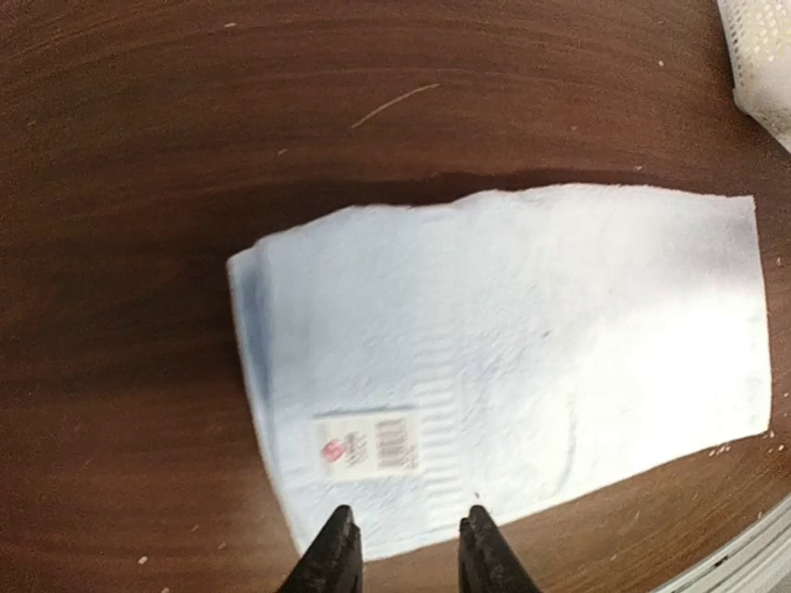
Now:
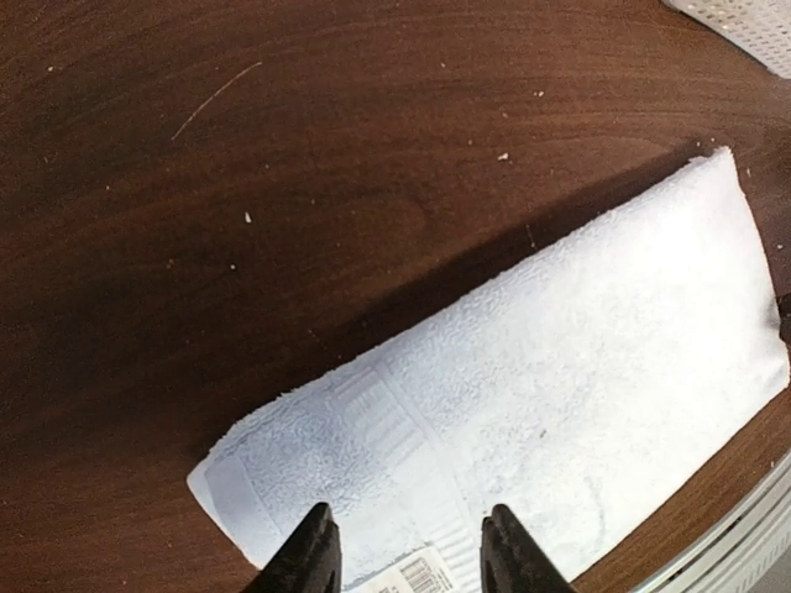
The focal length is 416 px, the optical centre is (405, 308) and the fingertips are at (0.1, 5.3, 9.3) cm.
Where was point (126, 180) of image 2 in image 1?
[298, 151]
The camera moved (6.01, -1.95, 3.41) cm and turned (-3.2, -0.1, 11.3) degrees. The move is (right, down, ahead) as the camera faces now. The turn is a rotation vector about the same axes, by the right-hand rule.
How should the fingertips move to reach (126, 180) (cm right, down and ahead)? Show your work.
In image 1: (298, 151)
Lens distortion: too large to triangulate
Depth by eye ≈ 15.2 cm
Right of the camera ≈ -12.5 cm
Down from the camera ≈ -5.7 cm
Offset = (right, down, depth) − fingertips = (-12.5, -5.7, 15.2) − (0.1, 5.3, 9.3) = (-12.6, -11.0, 5.9) cm
Between the fingers? no
